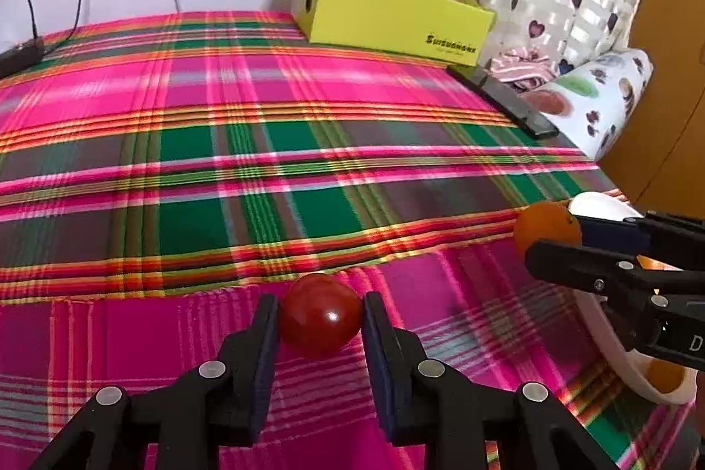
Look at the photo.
(1) Is the white plate at (594, 318) on the right-hand or left-hand side of the red tomato at (321, 313) in this picture?
Solution: right
(2) Is the gripper opening of 10 millimeters wide enough to fit around the red tomato at (321, 313)? Reply YES or NO.
Solution: NO.
